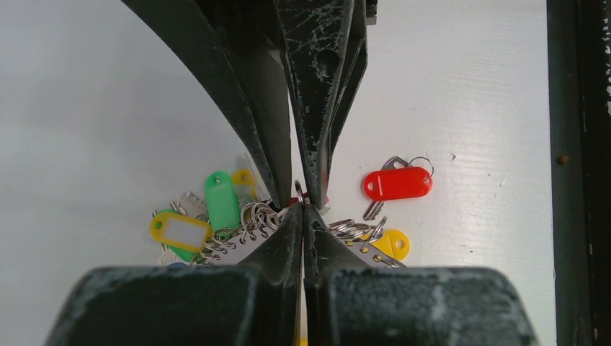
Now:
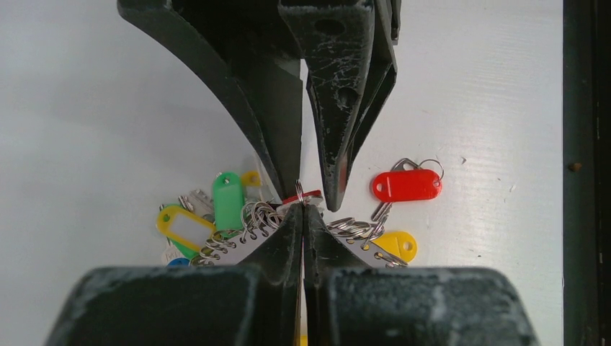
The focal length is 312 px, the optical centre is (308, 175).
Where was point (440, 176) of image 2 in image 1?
[430, 174]
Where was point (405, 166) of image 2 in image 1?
[395, 165]
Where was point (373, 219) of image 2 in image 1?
[365, 218]
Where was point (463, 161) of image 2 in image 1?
[453, 157]
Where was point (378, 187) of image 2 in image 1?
[369, 186]
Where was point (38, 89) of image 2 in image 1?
[26, 98]
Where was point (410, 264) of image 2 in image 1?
[406, 263]
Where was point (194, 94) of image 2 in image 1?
[183, 99]
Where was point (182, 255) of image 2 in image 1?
[179, 259]
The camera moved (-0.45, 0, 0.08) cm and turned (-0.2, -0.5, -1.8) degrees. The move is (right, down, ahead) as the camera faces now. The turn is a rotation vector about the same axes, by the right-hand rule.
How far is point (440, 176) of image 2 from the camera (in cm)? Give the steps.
Same point in image 1: (430, 174)
Lens distortion: small
With the camera's turn undone = (430, 174) rotated by (0.2, 0.5, 1.8) degrees = (433, 177)
Shift in x = 433 - 440 = -7 px, too small to triangulate
Depth ~ 22.7 cm
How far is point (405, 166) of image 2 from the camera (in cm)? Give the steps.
Same point in image 1: (395, 165)
Lens distortion: small
With the camera's turn undone = (395, 165) rotated by (0.2, 0.5, 1.8) degrees = (398, 167)
Shift in x = 398 - 405 = -7 px, too small to triangulate
Depth ~ 23.0 cm
